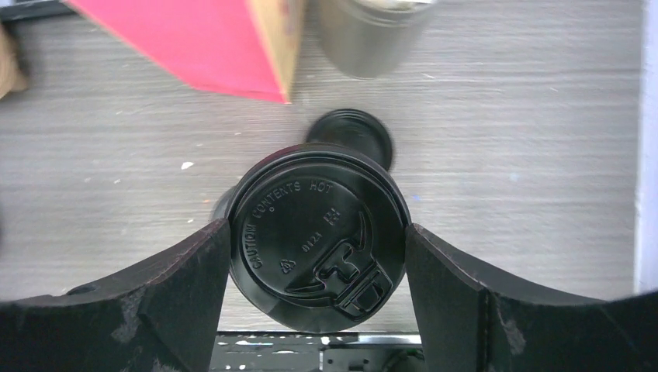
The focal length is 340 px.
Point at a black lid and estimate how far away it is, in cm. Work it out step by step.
Position in the image: (318, 212)
Endpoints: (312, 144), (327, 332)
Size in pixels = √((327 - 312)² + (332 - 144)²) = 189 px
Real size ≈ 8.7 cm
Depth = focal length · real size / size in pixels = 340 · 8.7 / 189 = 15.7 cm
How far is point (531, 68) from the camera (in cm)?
37.5
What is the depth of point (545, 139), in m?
0.377
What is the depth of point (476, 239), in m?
0.381
